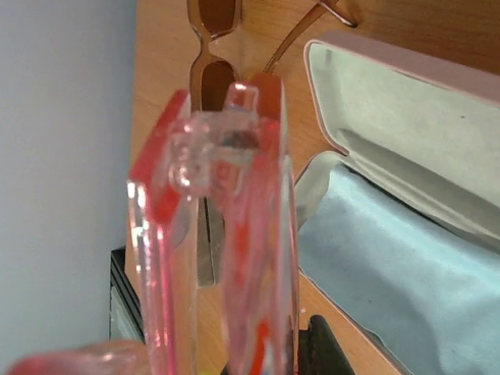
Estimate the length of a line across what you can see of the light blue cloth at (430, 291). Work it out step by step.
Physical size ~ 6.1 cm
Opposite edges: (393, 353), (462, 239)
Apparent size = sqrt((462 - 393)**2 + (353 - 239)**2) = 133 px
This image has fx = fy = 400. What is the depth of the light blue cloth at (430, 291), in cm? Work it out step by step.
Distance = focal length * physical size / apparent size = 400 * 6.1 / 133 = 18.3 cm
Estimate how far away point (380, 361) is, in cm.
24.2
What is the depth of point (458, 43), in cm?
18.3
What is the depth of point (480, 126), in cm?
15.4
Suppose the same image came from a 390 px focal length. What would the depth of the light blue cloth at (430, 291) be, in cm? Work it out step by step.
Distance = focal length * physical size / apparent size = 390 * 6.1 / 133 = 17.9 cm
